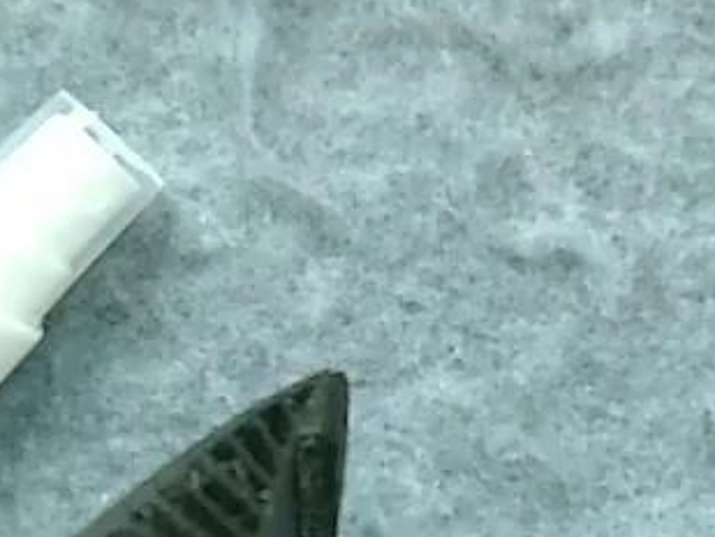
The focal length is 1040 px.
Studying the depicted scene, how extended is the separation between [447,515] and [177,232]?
5.2 centimetres

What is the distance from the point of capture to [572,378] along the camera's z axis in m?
0.14

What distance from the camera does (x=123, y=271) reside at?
14.2 centimetres

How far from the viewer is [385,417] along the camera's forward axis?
0.453ft

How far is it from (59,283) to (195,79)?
1.38 inches

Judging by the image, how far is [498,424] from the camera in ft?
0.45

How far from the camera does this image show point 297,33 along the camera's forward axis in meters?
0.14

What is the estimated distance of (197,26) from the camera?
0.14 m

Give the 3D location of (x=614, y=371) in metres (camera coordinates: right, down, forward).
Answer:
(0.034, 0.014, 0.136)

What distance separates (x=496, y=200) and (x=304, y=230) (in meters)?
0.03

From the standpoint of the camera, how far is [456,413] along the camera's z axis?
5.41 inches

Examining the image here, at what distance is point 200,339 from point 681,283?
64 mm

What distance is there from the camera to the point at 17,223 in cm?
12.2

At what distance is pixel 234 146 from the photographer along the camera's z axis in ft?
0.47

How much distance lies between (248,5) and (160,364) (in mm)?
50

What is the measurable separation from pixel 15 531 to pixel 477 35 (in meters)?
0.09

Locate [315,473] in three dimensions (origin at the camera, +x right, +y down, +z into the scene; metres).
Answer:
(-0.004, 0.022, 0.112)

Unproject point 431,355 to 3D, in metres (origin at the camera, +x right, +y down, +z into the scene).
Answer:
(0.010, 0.011, 0.138)
